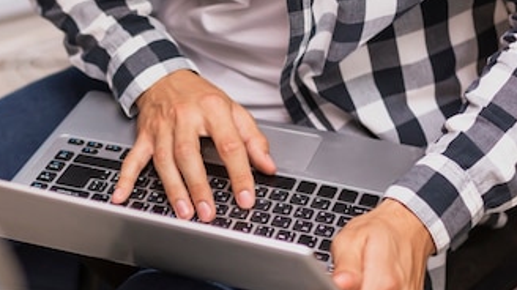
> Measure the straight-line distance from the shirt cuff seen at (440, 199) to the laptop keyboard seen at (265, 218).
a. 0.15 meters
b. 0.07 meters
a
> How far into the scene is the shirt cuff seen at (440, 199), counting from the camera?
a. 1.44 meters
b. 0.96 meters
a
